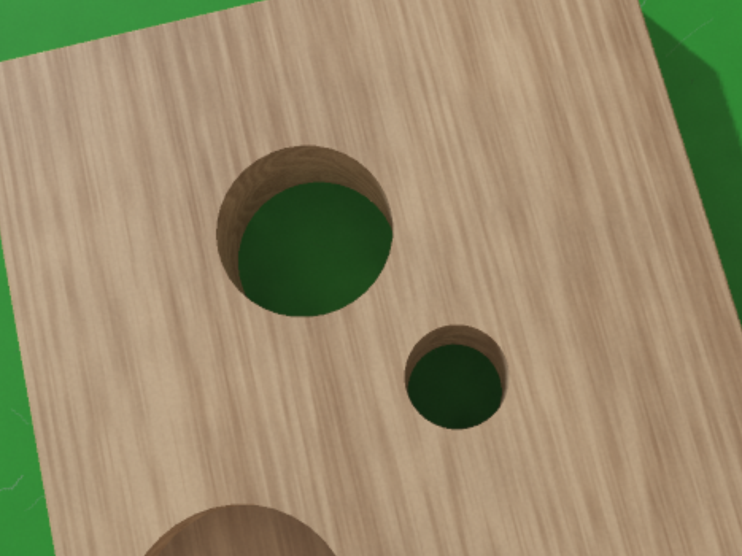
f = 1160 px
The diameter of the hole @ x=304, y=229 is 3.9 centimeters.
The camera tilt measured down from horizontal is 78°.
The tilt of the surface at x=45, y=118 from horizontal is 0°.
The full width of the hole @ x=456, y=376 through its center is 2.3 centimeters.
